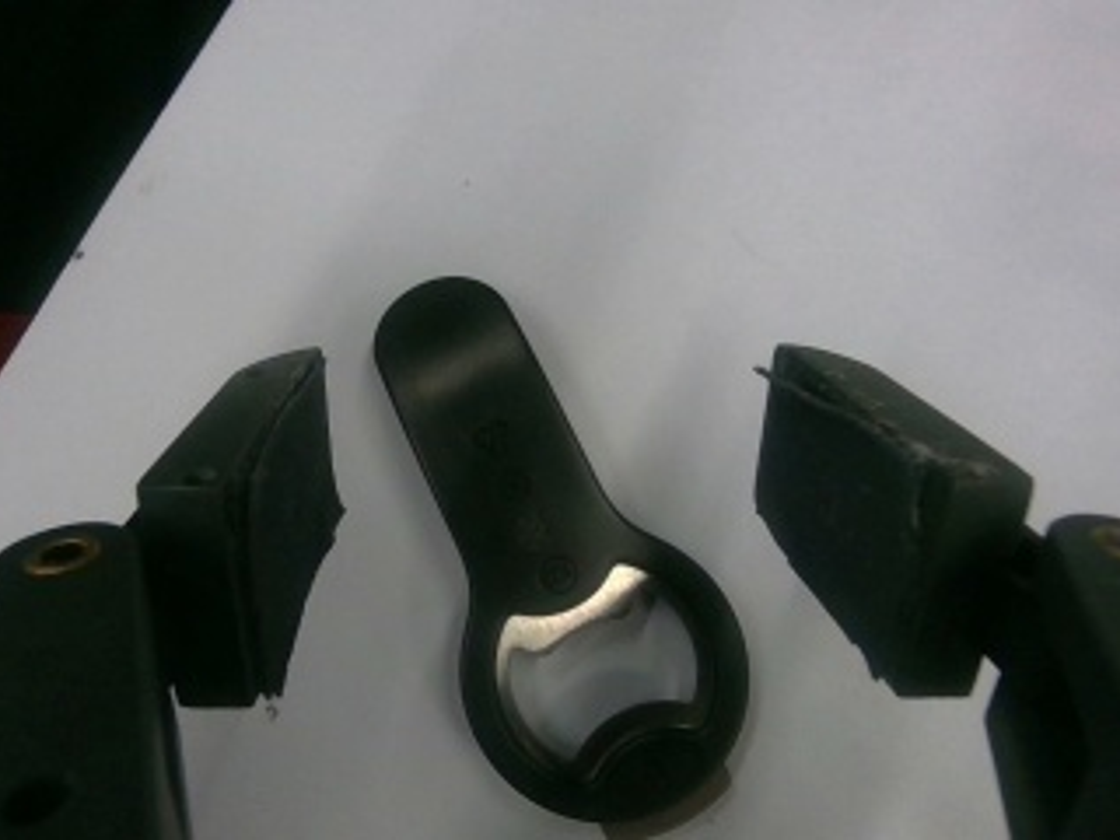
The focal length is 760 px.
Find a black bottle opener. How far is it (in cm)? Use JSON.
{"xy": [561, 561], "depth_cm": 12.3}
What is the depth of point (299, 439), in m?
0.09
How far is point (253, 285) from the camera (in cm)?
15.2
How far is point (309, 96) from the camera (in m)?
0.16
